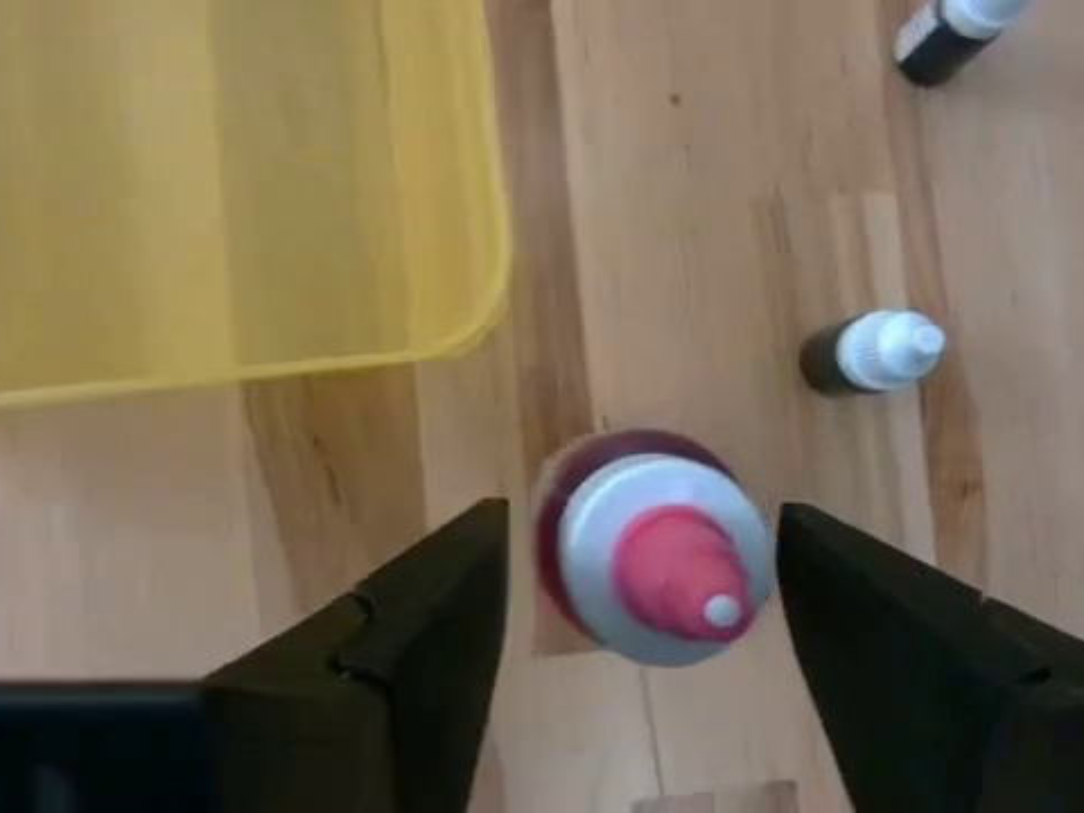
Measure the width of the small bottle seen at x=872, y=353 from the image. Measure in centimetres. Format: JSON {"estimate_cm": 1.7}
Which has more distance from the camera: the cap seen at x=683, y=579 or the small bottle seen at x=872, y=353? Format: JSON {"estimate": "small bottle"}
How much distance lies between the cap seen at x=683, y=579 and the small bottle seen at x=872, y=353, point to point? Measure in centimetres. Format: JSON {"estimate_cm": 9.6}
